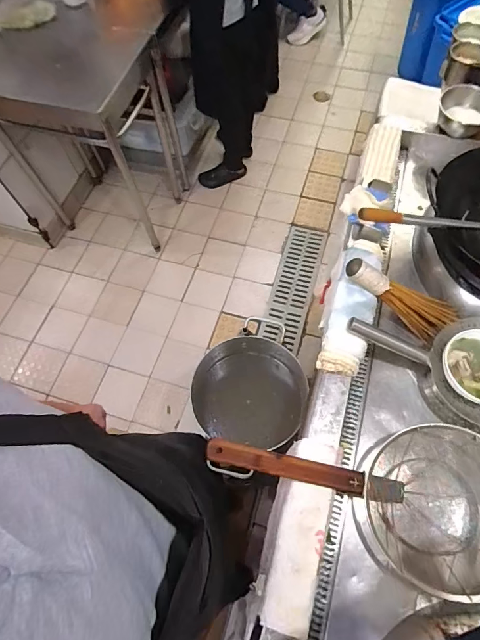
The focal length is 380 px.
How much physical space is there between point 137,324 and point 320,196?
1185 millimetres

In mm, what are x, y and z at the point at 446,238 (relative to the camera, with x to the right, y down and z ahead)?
(481, -189, 880)

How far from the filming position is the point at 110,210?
205.7cm

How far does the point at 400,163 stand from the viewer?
121.1cm

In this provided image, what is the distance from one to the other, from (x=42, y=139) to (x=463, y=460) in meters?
2.05

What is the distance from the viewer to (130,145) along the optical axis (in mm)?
2003

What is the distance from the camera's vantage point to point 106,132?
4.295 feet

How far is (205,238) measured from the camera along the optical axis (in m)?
1.97

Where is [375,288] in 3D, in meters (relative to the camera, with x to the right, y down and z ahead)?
(0.308, -0.072, 0.859)

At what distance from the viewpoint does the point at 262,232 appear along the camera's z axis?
1.98m

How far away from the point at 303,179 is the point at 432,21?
3.241 feet

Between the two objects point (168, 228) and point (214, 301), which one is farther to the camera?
point (168, 228)

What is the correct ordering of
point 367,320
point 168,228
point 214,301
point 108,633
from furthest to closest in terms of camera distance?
point 168,228 → point 214,301 → point 367,320 → point 108,633

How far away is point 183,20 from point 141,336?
132.0 centimetres

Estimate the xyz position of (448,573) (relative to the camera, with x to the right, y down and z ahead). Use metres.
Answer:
(0.388, 0.473, 0.705)

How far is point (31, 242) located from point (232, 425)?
1.54m

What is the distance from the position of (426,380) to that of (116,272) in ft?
5.00

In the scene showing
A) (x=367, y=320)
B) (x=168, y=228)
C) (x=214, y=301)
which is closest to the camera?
(x=367, y=320)

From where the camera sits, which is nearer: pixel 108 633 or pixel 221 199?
pixel 108 633

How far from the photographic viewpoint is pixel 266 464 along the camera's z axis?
690 millimetres

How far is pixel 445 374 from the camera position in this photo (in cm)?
83.1

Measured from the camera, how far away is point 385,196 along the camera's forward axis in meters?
1.01

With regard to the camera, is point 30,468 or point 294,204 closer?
point 30,468
